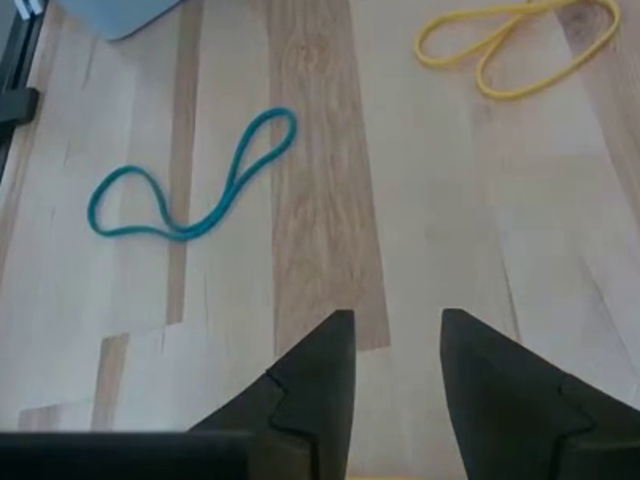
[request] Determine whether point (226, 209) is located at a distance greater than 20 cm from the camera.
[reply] Yes
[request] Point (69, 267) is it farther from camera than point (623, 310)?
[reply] Yes
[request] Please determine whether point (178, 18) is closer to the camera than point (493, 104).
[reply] No
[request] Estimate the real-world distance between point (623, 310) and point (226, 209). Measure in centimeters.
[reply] About 16.4 cm
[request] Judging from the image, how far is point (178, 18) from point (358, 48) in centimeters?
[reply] About 13.3 cm
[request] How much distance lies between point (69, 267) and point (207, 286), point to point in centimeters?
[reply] About 8.8 cm
